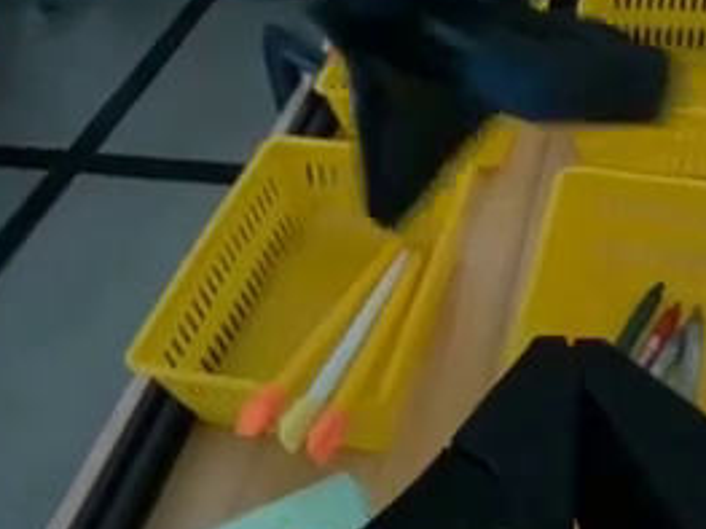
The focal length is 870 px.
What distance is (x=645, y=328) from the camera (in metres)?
0.394

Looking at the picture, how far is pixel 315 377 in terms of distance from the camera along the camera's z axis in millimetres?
341

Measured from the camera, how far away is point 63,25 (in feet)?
7.959

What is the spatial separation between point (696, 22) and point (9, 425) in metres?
1.303

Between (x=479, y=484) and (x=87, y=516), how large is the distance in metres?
0.330

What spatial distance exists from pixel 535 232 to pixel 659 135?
0.083m

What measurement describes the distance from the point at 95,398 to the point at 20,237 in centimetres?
48.5

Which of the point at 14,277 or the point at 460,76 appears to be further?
the point at 14,277

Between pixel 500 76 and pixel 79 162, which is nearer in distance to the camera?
pixel 500 76

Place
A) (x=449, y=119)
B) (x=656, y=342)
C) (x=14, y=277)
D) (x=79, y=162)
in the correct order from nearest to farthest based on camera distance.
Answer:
(x=449, y=119) < (x=656, y=342) < (x=14, y=277) < (x=79, y=162)

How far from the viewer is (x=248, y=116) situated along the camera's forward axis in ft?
6.616

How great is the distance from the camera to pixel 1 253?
181.5 cm

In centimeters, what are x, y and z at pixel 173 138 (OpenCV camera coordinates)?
(-38.5, -28.0, 199.9)

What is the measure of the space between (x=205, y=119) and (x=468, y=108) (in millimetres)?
1800

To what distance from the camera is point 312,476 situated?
382 millimetres

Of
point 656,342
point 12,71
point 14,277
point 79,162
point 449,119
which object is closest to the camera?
point 449,119

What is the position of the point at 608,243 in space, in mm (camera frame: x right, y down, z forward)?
(126, -11, 418)

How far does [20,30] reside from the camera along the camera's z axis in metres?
2.445

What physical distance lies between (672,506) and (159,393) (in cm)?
36.4

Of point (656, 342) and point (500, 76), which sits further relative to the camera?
point (656, 342)

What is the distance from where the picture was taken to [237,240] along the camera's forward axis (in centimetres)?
43.4

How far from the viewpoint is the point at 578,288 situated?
41.8 cm

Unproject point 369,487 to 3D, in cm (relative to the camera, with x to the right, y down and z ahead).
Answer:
(0.8, 9.4, 37.3)
